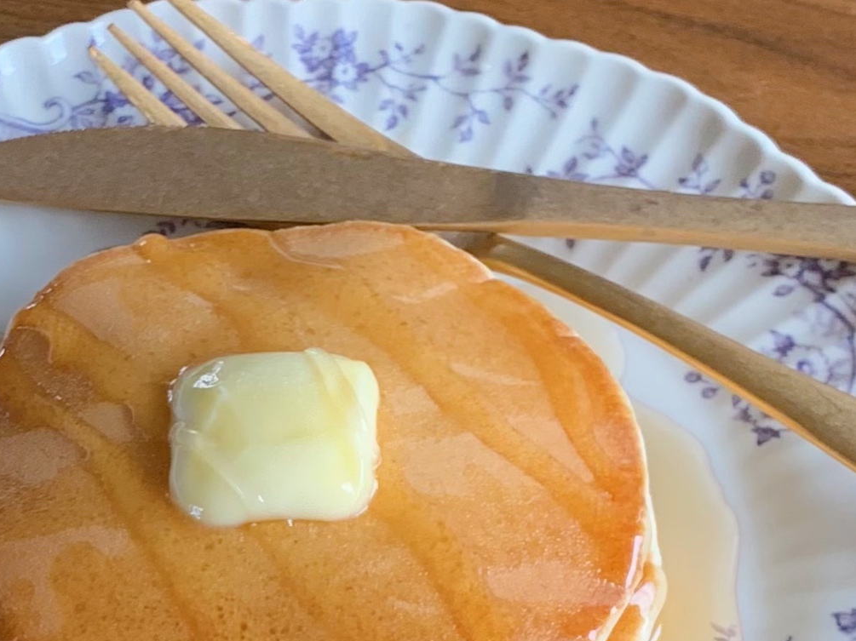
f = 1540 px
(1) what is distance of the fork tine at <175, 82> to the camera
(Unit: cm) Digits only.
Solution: 32.3
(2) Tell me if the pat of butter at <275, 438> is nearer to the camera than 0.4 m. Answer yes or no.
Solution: yes
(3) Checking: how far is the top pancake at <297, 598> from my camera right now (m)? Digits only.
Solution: 0.242
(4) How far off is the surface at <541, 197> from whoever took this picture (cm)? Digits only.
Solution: 30.1
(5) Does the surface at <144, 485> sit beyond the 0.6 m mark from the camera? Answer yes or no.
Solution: no
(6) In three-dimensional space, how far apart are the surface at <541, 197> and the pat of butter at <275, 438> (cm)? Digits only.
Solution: 9.1
